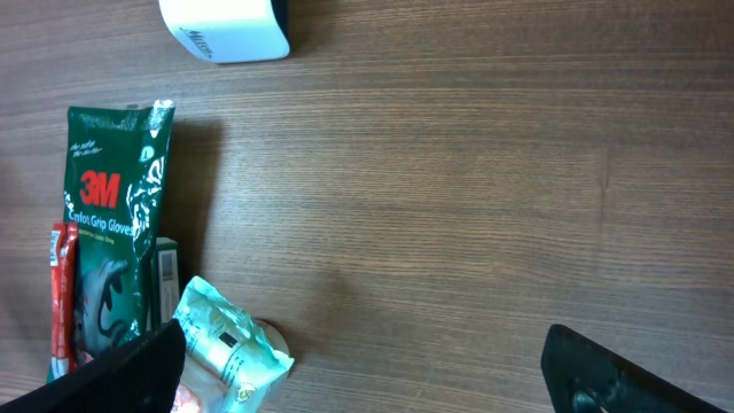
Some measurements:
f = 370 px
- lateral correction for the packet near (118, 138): 216 millimetres to the left
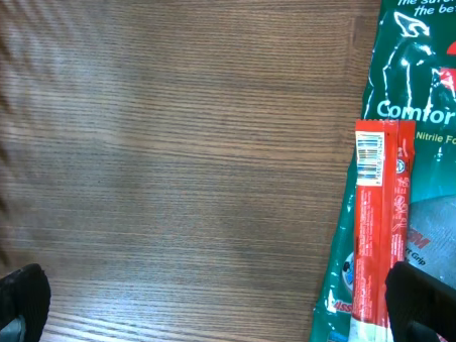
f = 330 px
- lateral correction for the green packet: 133 millimetres to the right
